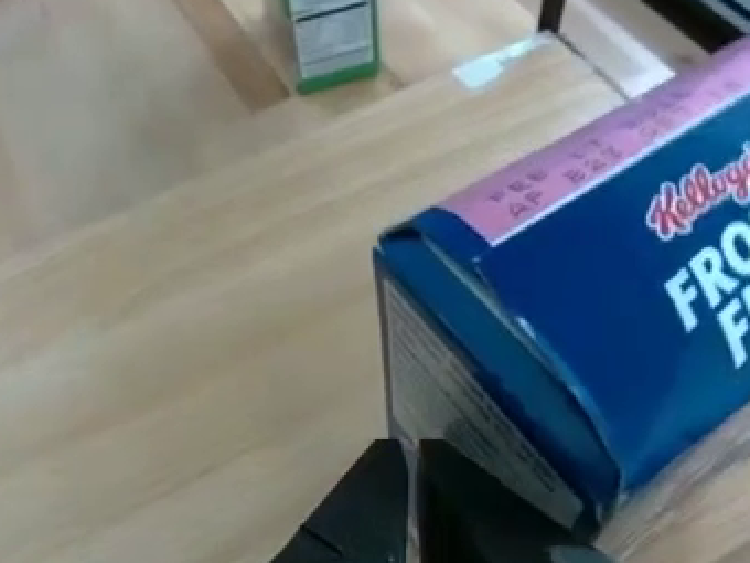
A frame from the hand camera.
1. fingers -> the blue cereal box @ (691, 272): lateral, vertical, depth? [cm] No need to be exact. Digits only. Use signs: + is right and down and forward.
[+3, -4, -2]
